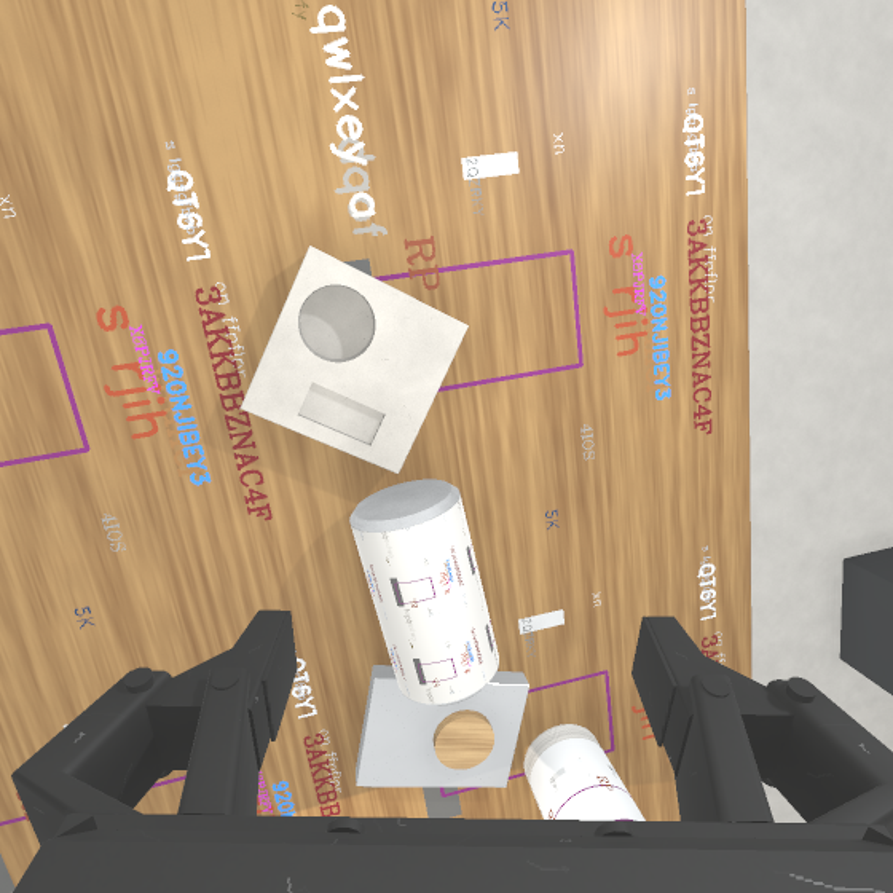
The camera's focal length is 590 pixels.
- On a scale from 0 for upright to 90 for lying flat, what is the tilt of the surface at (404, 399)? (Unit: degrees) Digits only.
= 90
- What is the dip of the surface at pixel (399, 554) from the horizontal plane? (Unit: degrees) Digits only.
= 19
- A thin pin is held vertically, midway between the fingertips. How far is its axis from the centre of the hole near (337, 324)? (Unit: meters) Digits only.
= 0.06
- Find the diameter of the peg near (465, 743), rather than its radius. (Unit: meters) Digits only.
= 0.04
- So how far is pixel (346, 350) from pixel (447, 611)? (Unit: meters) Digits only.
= 0.16
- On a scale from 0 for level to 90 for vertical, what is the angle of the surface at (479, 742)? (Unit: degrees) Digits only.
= 0
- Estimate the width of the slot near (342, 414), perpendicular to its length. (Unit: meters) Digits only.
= 0.02
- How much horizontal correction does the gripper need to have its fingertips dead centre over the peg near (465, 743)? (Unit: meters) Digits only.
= 0.23
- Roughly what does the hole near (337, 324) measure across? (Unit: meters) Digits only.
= 0.04
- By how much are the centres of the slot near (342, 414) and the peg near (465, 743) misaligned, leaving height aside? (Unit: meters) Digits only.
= 0.24
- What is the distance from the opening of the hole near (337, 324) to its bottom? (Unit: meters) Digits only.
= 0.02
